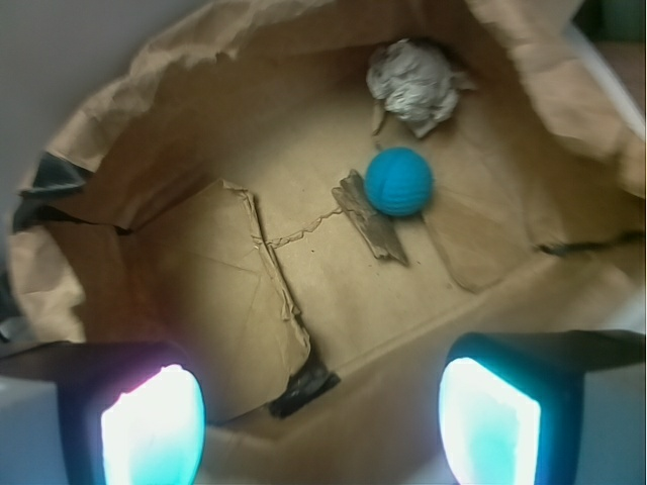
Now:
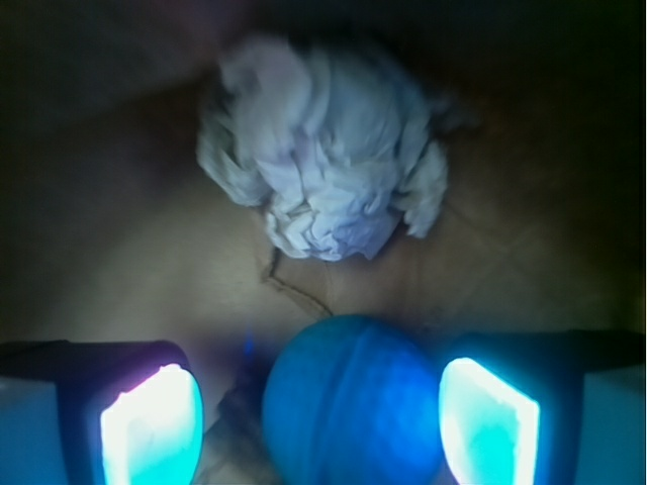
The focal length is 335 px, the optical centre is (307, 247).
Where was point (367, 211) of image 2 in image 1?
[422, 102]
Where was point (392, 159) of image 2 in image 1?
[435, 88]
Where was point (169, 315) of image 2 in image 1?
[323, 146]
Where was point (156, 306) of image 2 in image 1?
[318, 141]
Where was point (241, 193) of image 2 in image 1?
[379, 91]
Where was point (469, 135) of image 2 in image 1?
[475, 95]
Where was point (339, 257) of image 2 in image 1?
[409, 117]
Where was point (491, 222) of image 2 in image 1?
[478, 139]
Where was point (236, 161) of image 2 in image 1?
[382, 78]
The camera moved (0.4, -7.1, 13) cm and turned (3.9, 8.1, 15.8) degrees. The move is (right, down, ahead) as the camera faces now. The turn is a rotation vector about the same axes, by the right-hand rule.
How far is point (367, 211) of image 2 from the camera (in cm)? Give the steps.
Same point in image 1: (422, 102)
Lens distortion: small
Without the rotation = (422, 102) rotated by (-3.9, -8.1, -15.8) degrees = (332, 114)
Parallax in y = 114 − 211 = -97 px
Pixels from centre = 114 − 247 = -133 px
Depth = (focal length × move down − pixels from centre × move ahead) / parallax = (335 × (-7.1) − (-133) × 13) / (-97) = (-2378.5 − (-1729)) / (-97) = -649.5 / (-97) = 6.7 cm
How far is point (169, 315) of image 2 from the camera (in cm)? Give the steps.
Same point in image 1: (323, 146)
Lens distortion: small
Without the rotation = (323, 146) rotated by (-3.9, -8.1, -15.8) degrees = (251, 175)
Parallax in y = 175 − 315 = -140 px
Pixels from centre = 175 − 247 = -72 px
Depth = (focal length × move down − pixels from centre × move ahead) / parallax = (335 × (-7.1) − (-72) × 13) / (-140) = (-2378.5 − (-936)) / (-140) = -1442.5 / (-140) = 10.3 cm
